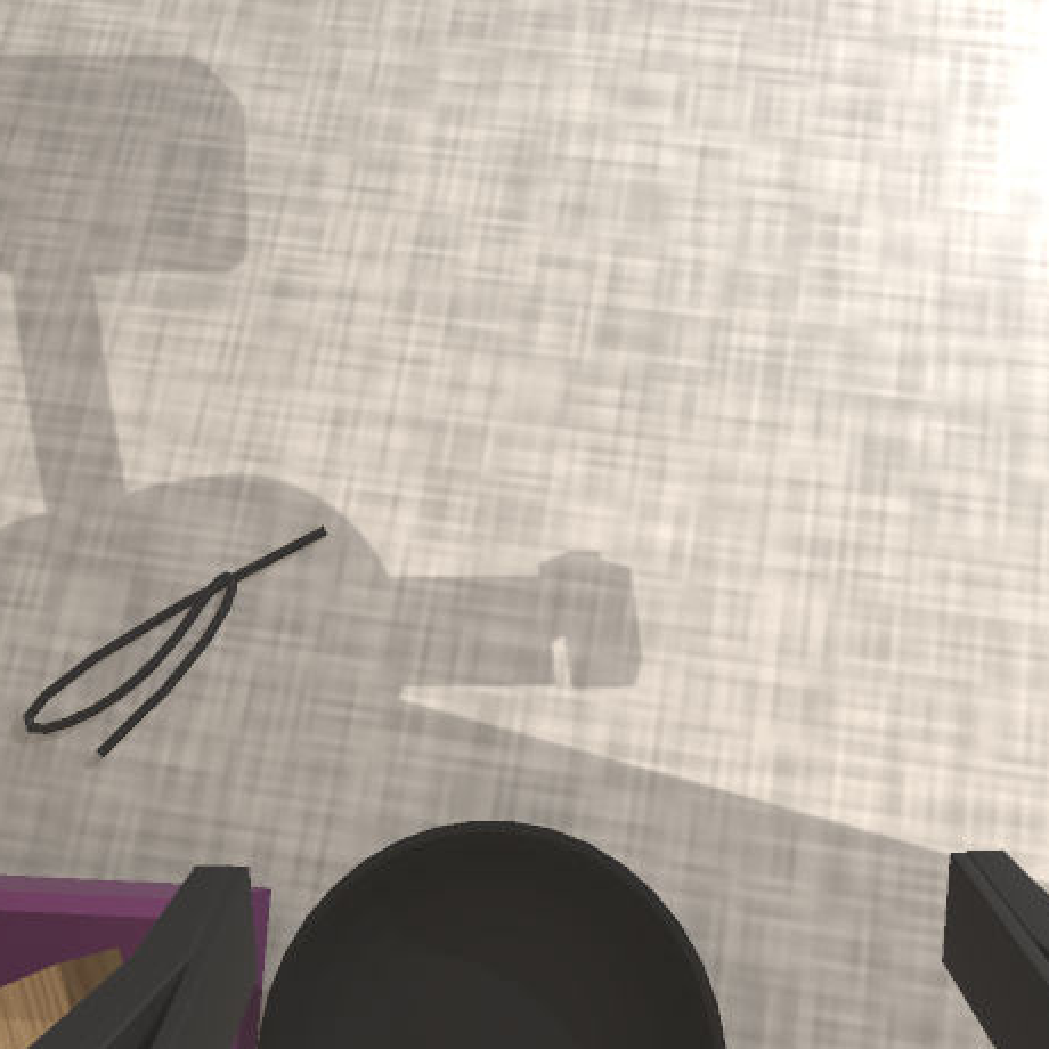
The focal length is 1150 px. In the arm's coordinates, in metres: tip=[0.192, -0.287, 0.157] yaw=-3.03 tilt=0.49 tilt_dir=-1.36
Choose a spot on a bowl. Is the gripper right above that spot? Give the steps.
Bowl: at (491, 965)
Going straight down, the gripper lands at: (592, 866)
Gap right in the image ≈ -0.030 m
Gap up in the image ≈ -0.028 m
Image right, in the arm's axes = (cos(yaw), sin(yaw)) = (cos(-3.03), sin(-3.03)) = (-0.994, -0.111)
Image up, in the arm's axes = (-sin(yaw), cos(yaw)) = (0.111, -0.994)
Move = gap right * image right + gap up * image up = -0.030 * (-0.994, -0.111) + (-0.028) * (0.111, -0.994) = (0.027, 0.031) m
Goal = tip + move = (0.192, -0.287) + (0.027, 0.031) = (0.219, -0.256) m
Distance to move = sqrt(0.027^2 + 0.031^2) = 0.041 m
Lined up (within 0.02 m)? 0.041 >= 0.02, so no
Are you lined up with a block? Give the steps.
Block: at (10, 1015)
Going straight down, the gripper lands at: (592, 866)
Gap right in the image ≈ -0.153 m
Gap up in the image ≈ -0.034 m
Image right, in the arm's axes = (cos(yaw), sin(yaw)) = (cos(-3.03), sin(-3.03)) = (-0.994, -0.111)
Image up, in the arm's axes = (-sin(yaw), cos(yaw)) = (0.111, -0.994)
Move = gap right * image right + gap up * image up = -0.153 * (-0.994, -0.111) + (-0.034) * (0.111, -0.994) = (0.148, 0.051) m
Goal = tip + move = (0.192, -0.287) + (0.148, 0.051) = (0.340, -0.236) m
Distance to move = sqrt(0.148^2 + 0.051^2) = 0.157 m
Lined up (within 0.02 m)? 0.157 >= 0.02, so no
